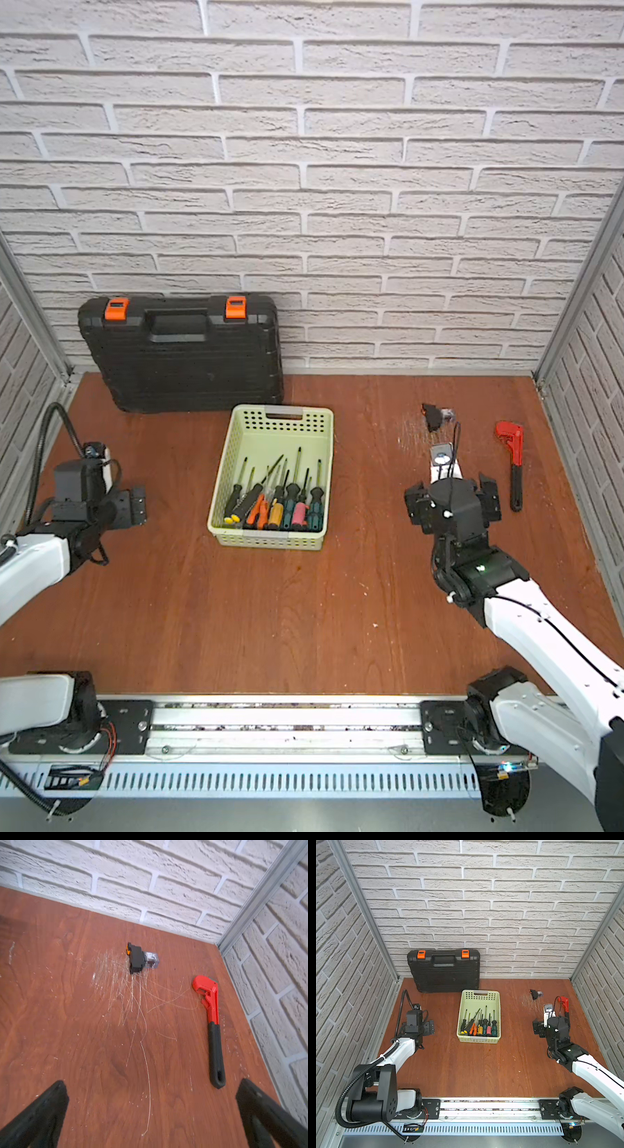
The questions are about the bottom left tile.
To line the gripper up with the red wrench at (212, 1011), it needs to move 11.7 cm to the right.
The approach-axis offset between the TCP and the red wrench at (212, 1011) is 24.8 cm.
